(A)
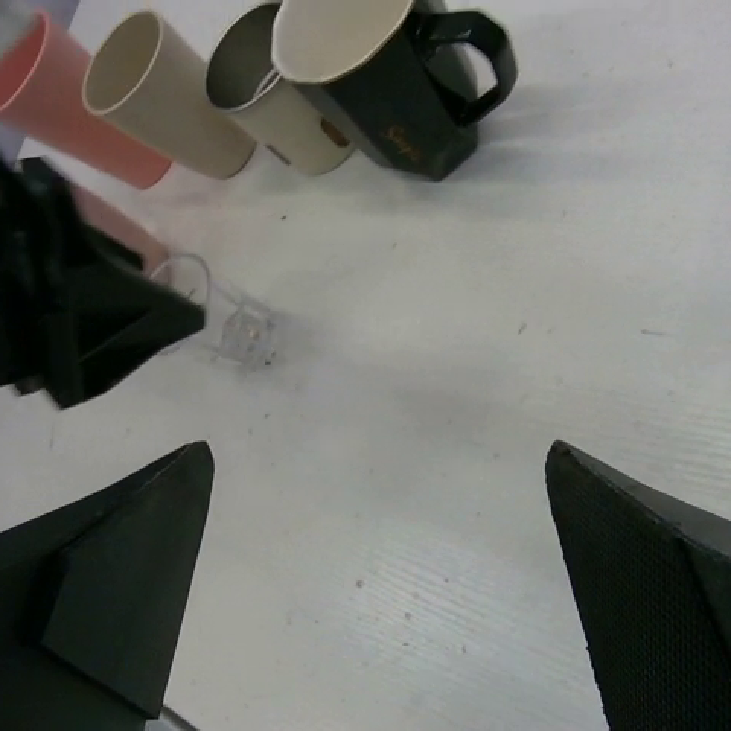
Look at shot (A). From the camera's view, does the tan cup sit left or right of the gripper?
Left.

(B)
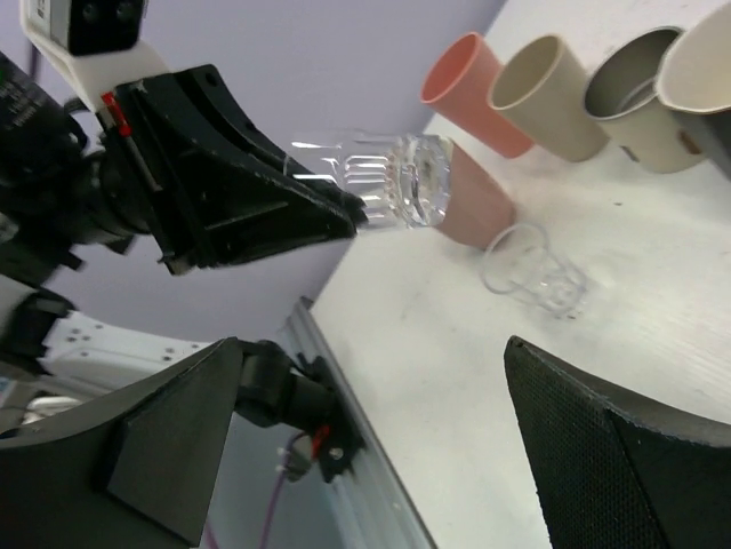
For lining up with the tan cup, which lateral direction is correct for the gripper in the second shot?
Right.

